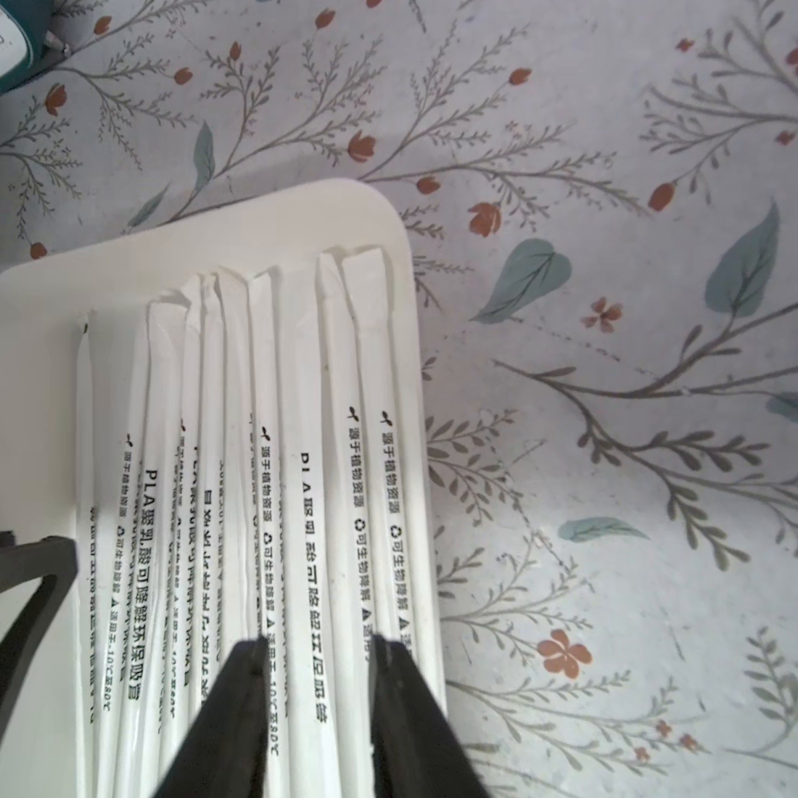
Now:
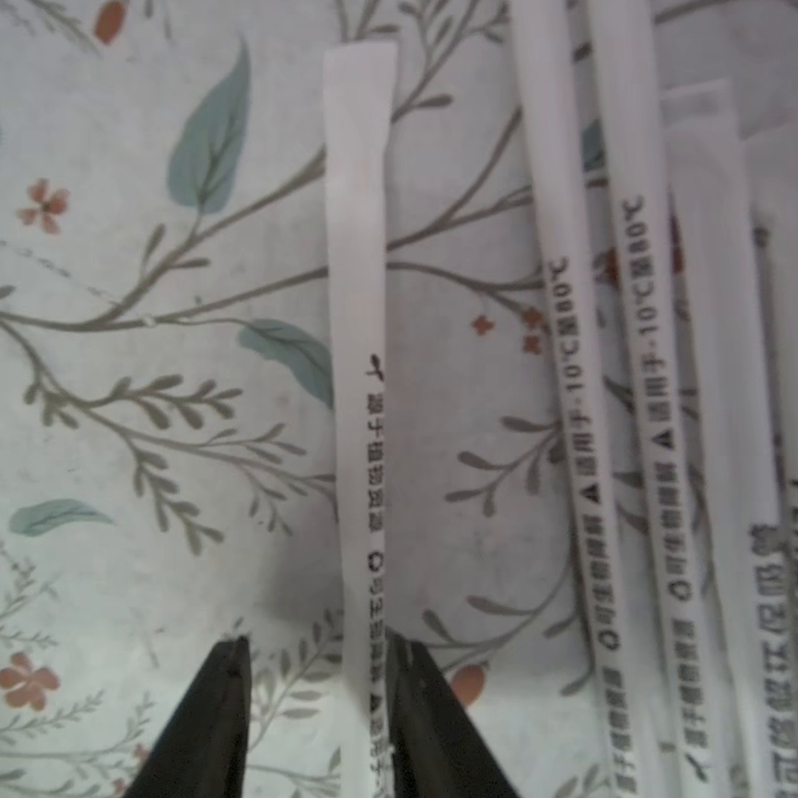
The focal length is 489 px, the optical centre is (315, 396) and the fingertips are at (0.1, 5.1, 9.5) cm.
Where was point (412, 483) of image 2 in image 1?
out of view
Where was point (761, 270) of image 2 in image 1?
out of view
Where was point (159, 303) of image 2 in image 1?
[694, 379]
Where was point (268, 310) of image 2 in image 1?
[794, 385]
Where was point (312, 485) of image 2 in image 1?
out of view
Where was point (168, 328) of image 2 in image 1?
[702, 397]
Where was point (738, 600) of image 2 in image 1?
out of view
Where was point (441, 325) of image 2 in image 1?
out of view
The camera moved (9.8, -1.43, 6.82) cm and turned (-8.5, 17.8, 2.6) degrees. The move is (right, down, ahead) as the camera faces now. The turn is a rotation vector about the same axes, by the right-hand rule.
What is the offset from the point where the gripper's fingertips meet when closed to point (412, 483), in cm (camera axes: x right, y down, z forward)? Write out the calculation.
In image 1: out of view, so can't triangulate
Depth ≈ 10.6 cm
Right of the camera = (x − centre x) × depth ÷ focal length = (412 − 315) × 10.6 ÷ 489 = 2.1 cm
Down from the camera = (y − centre y) × depth ÷ focal length = (483 − 396) × 10.6 ÷ 489 = 1.9 cm
From the fingertips = (right, down, depth) − fingertips = (2.1, 1.9, 10.6) − (0.1, 5.1, 9.5) = (2.0, -3.2, 1.1) cm
Between the fingers? no
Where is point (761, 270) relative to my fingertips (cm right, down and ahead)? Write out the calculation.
In image 1: out of view, so can't triangulate
Depth ≈ 9.9 cm
Right of the camera ≈ 9.1 cm
Down from the camera ≈ -2.4 cm
From the fingertips = (right, down, depth) − fingertips = (9.1, -2.4, 9.9) − (0.1, 5.1, 9.5) = (9.0, -7.5, 0.4) cm
Between the fingers? no
